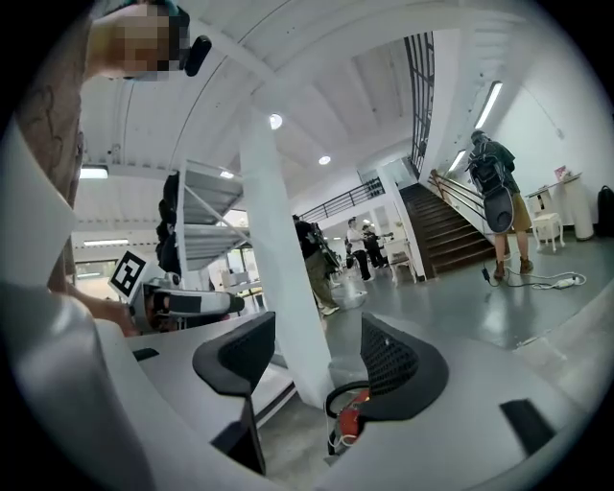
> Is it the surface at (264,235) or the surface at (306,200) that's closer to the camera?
I'd say the surface at (264,235).
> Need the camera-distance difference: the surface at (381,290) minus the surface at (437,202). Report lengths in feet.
Depth difference is -3.0 feet.
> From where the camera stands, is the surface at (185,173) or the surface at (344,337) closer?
The surface at (185,173), by the look of it.
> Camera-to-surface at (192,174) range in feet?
It's about 2.5 feet away.
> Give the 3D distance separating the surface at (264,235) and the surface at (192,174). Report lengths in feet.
Around 2.2 feet, point to point.
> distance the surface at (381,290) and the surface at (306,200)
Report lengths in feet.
Just about 22.1 feet.
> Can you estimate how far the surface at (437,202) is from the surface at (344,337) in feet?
13.9 feet or so.
